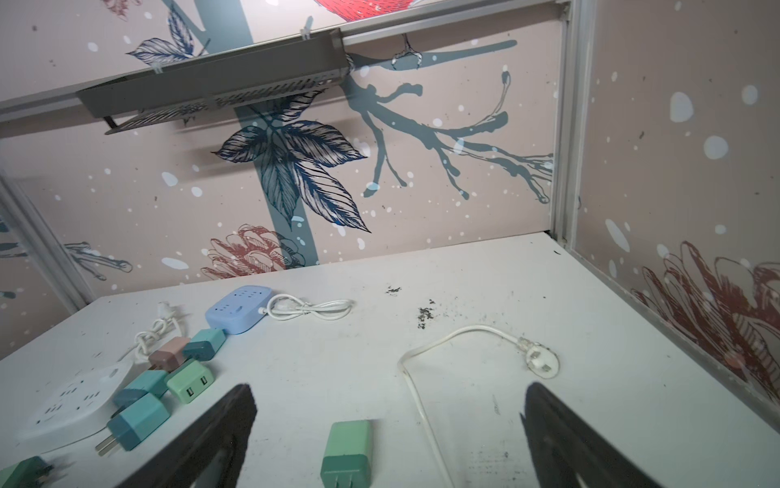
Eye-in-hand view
(1) how far is the green plug off the gripper centerline, left or right?
Solution: 3.7 cm left.
(2) Looking through the gripper camera, what's the vertical distance between the gripper's aim line and the green plug?
Solution: 18.7 cm down.
(3) Would the hand remain short of the green plug following a 11 cm forward move along its axis? Answer yes or no.
Solution: No.
